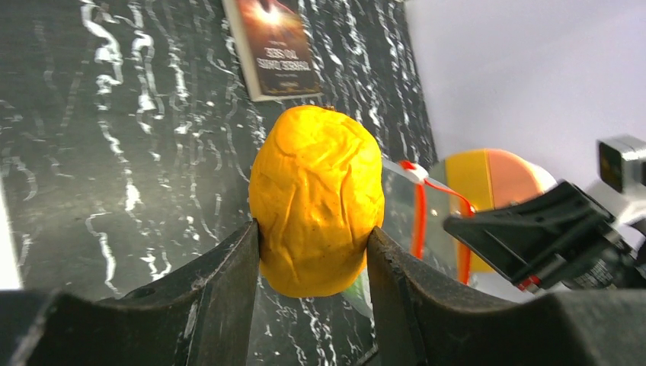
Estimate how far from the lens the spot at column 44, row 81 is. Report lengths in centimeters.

31.3

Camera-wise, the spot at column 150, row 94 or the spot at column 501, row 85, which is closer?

spot at column 150, row 94

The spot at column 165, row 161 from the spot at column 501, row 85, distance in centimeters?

74.2

